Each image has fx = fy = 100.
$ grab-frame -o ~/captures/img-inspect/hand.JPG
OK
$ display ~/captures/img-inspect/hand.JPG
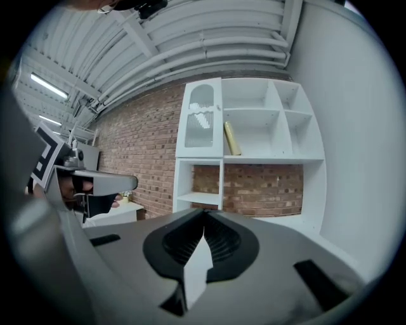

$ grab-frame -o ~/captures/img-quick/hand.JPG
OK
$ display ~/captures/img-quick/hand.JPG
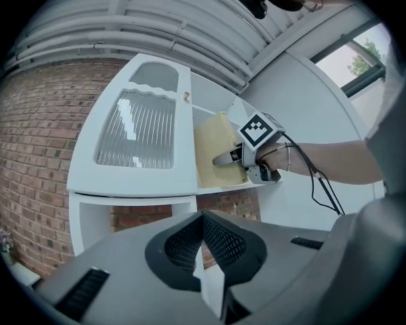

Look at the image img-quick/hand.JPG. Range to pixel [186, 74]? 395 mm.
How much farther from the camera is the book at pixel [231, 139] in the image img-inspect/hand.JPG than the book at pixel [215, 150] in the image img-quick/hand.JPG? 247 mm.
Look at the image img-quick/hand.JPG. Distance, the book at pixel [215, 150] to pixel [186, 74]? 426 mm.
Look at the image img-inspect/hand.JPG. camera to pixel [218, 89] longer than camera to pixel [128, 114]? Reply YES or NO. NO.
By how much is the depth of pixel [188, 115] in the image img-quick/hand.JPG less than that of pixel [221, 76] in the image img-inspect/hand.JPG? 704 mm.
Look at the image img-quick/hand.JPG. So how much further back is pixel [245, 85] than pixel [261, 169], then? 880 mm.
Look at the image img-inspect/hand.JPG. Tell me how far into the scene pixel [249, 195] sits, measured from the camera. 751 mm.
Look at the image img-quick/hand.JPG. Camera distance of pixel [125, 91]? 224 mm.
